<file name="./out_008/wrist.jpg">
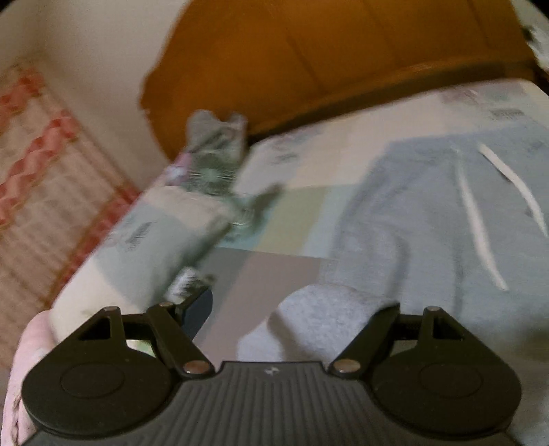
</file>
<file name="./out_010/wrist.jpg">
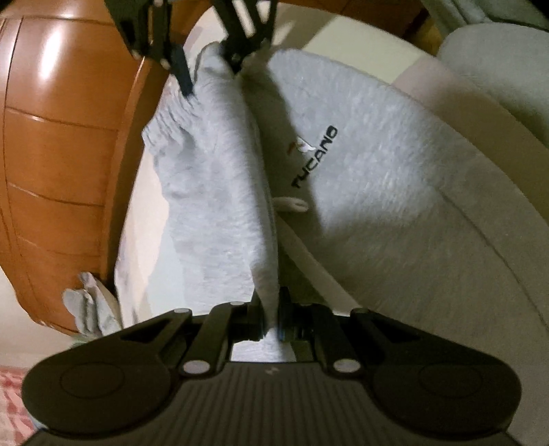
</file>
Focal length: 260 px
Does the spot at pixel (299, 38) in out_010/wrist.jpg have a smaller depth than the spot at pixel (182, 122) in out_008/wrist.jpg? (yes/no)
Yes.
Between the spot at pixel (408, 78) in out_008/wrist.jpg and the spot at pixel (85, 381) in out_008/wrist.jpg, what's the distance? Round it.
Approximately 0.71 metres.
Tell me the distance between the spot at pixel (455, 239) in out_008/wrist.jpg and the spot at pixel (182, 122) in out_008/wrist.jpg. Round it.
Approximately 1.22 metres.
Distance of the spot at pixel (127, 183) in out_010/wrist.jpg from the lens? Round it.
Approximately 0.62 metres.
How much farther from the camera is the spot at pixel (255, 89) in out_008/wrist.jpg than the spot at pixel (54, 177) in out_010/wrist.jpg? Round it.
0.26 metres.
